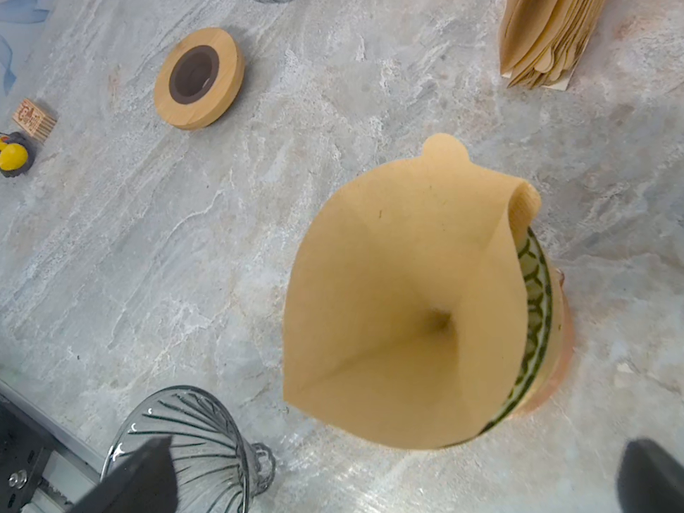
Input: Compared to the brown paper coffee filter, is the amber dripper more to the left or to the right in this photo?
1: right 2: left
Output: 1
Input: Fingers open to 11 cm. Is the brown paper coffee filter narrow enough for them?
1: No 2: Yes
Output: 2
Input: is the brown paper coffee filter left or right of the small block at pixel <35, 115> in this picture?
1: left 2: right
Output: 2
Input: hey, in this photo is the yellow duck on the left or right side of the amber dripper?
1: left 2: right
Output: 1
